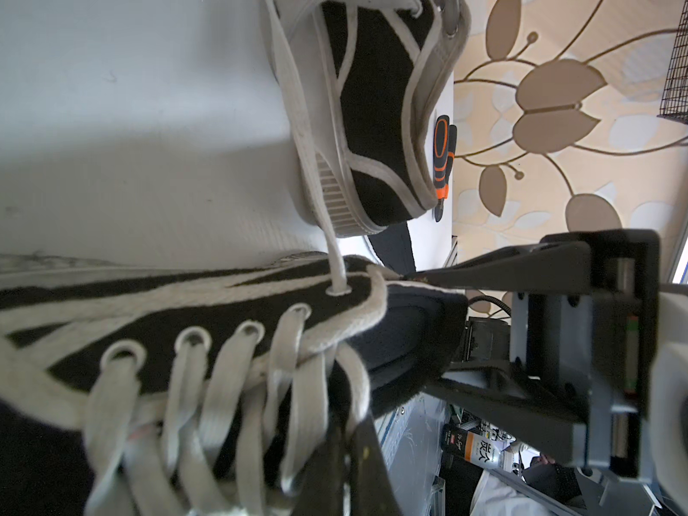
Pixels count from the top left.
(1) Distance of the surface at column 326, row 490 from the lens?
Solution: about 62 mm
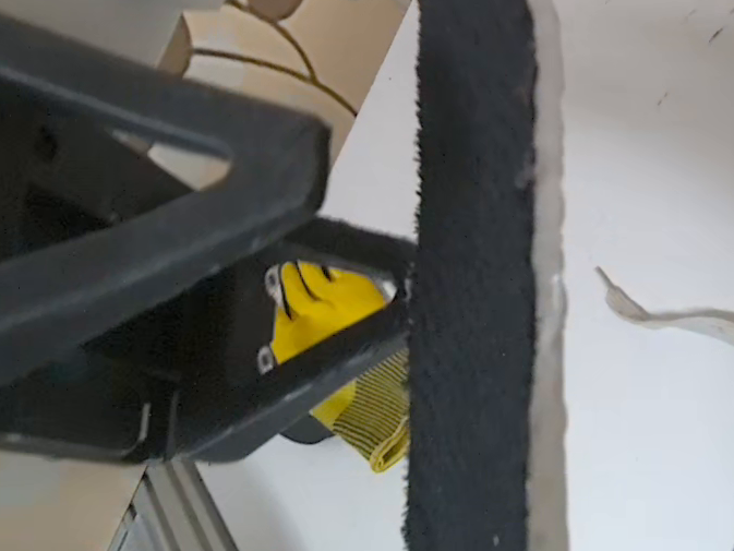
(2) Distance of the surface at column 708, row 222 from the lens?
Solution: about 320 mm
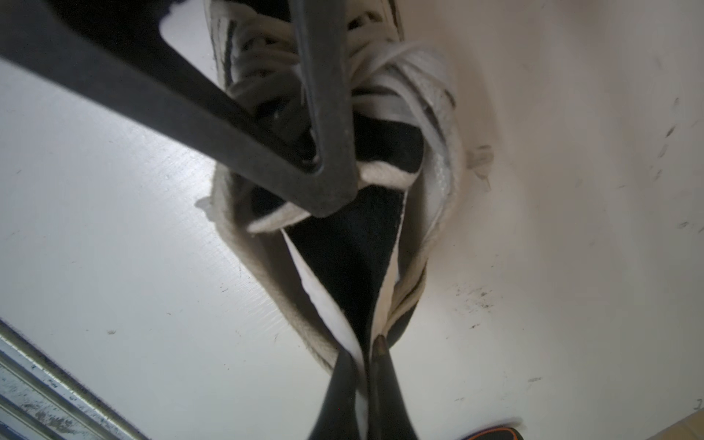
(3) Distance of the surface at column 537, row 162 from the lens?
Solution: about 187 mm
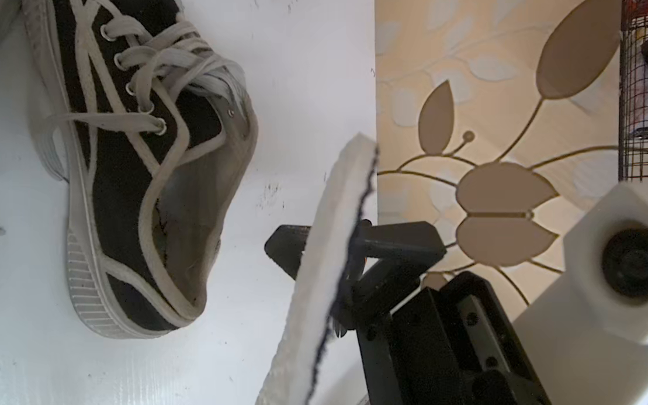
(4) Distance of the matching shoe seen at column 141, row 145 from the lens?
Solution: about 185 mm
